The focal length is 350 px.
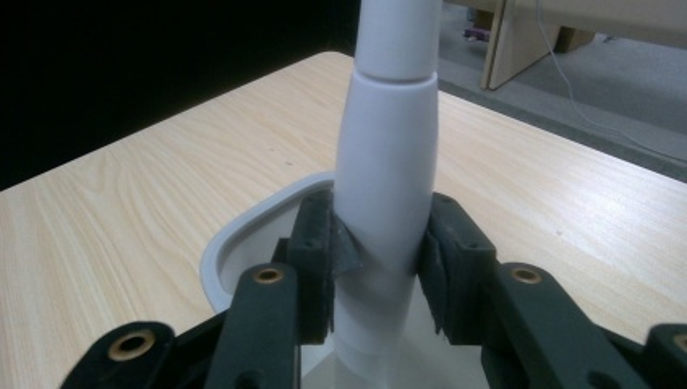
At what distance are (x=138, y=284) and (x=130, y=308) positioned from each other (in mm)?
19

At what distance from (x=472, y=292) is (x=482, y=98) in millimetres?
1849

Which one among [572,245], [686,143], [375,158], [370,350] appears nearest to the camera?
[375,158]

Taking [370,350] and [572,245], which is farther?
[572,245]

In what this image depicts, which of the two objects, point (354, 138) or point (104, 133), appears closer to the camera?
point (354, 138)

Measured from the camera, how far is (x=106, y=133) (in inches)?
17.67

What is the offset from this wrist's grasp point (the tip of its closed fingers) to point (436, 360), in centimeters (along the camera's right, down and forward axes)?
(4.4, 8.4, 8.3)

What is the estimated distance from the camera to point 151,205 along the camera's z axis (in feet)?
1.030

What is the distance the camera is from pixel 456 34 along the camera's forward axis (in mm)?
2273

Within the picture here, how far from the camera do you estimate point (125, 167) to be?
14.10 inches

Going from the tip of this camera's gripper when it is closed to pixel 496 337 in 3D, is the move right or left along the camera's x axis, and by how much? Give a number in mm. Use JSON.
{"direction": "right", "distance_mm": 22}

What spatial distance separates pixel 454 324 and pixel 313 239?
36 millimetres

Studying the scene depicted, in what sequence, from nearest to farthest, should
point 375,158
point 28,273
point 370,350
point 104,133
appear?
point 375,158 < point 370,350 < point 28,273 < point 104,133

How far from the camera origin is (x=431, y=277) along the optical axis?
0.285ft

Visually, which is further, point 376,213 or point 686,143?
point 686,143

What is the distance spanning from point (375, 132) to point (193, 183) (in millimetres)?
291

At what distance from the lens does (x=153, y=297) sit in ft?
0.809

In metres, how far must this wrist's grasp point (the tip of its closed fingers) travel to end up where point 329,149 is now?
0.239

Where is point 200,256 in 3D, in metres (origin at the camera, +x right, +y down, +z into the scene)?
(-0.109, 0.047, 0.268)

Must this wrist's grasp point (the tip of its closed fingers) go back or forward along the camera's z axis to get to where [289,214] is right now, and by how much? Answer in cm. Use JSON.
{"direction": "forward", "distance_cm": 3.9}

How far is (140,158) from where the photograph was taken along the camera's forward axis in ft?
1.207

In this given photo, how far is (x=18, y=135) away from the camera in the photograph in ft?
1.309

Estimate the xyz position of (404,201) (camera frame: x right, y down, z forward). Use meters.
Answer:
(0.015, 0.002, 0.084)

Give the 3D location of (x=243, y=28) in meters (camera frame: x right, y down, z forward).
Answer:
(-0.140, -0.239, 0.500)

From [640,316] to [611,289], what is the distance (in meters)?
0.020

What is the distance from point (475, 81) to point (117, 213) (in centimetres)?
187.5

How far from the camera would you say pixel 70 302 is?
0.250 meters
